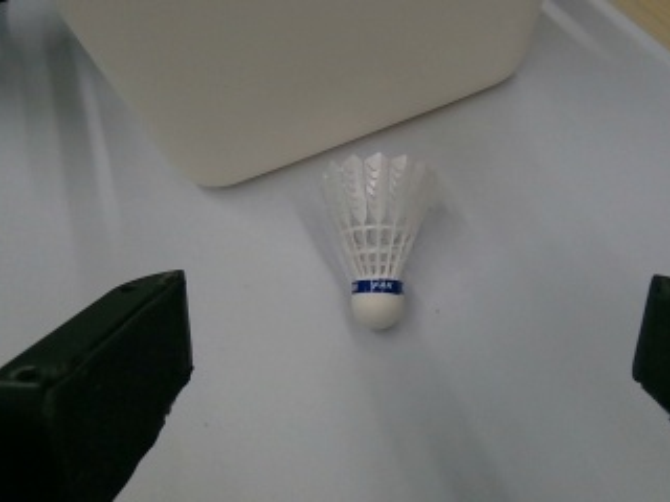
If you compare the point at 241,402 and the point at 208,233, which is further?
the point at 208,233

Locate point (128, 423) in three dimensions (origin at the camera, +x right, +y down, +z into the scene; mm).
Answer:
(-30, 25, 69)

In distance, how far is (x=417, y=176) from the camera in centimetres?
21.8

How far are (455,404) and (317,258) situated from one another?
4.19 inches

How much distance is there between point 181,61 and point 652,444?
0.873 ft

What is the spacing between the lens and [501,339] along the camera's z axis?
0.22m

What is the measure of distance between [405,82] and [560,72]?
0.13 m

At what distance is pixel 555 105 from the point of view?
29.3 cm

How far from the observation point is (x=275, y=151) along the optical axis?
26.8cm

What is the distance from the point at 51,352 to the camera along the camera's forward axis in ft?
0.20

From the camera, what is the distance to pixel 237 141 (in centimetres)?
25.2

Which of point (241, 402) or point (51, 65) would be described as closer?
point (241, 402)

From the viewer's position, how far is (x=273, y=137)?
0.846 feet

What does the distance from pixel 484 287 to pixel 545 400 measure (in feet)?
0.20

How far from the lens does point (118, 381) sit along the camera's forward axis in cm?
6.6

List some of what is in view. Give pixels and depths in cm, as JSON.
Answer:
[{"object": "white plastic bin", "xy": [289, 72], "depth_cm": 22.5}, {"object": "white feather shuttlecock", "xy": [377, 245], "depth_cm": 21.7}]

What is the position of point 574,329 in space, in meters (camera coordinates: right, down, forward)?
(0.120, 0.039, 0.220)

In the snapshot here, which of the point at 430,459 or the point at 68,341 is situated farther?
the point at 430,459
